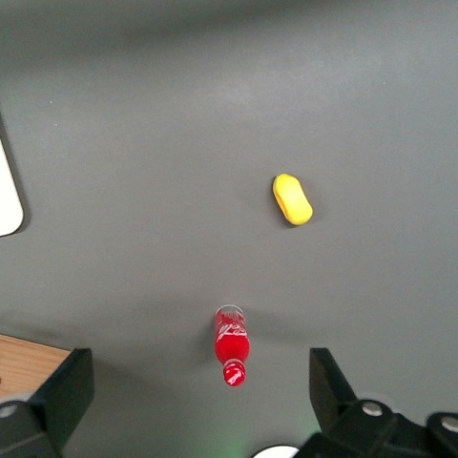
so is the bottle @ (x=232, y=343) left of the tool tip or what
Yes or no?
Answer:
No
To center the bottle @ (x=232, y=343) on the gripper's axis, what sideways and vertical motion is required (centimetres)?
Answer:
It's 2.5cm right and 15.5cm down.
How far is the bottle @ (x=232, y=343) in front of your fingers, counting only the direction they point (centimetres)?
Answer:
Estimated 34.9cm.
